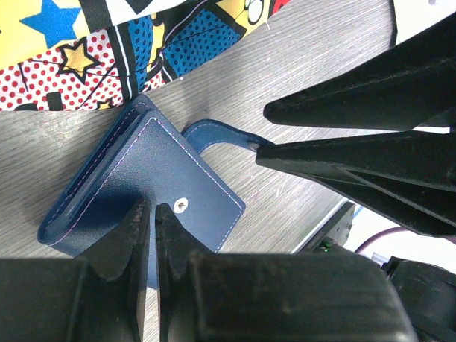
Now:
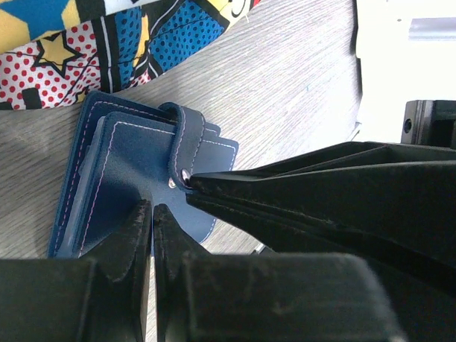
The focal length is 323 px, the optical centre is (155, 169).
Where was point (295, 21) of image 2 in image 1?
[322, 26]
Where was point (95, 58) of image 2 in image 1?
[114, 68]
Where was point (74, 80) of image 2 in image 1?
[93, 86]
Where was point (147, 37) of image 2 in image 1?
[159, 44]
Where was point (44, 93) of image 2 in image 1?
[66, 97]
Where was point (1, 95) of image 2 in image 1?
[28, 97]
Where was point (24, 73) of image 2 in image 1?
[49, 79]
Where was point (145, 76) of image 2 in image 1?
[158, 79]
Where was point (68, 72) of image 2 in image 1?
[88, 79]
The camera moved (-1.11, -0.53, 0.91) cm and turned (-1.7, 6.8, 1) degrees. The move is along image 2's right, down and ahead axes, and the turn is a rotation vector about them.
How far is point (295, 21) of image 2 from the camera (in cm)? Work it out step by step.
Same point in image 1: (322, 26)
Lens distortion: small
With the camera's turn undone = (322, 26) rotated by (1.7, -6.8, -1) degrees = (275, 20)
Shift in x = 275 - 295 = -20 px
Pixels from centre = 275 - 155 = 120 px
Depth = (focal length * move right - pixels from centre * move ahead) / shift = (323 * (-1.11) - 120 * 0.91) / (-20) = (-358.53 - 109.2) / (-20) = -467.73 / (-20) = 23.4 cm
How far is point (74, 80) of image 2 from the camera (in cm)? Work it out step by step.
Same point in image 1: (93, 86)
Lens distortion: small
With the camera's turn undone = (93, 86) rotated by (1.7, -6.8, -1) degrees = (50, 74)
Shift in x = 50 - 74 = -24 px
Pixels from centre = 50 - 155 = -105 px
Depth = (focal length * move right - pixels from centre * move ahead) / shift = (323 * (-1.11) - (-105) * 0.91) / (-24) = (-358.53 - (-95.55)) / (-24) = -262.98 / (-24) = 11.0 cm
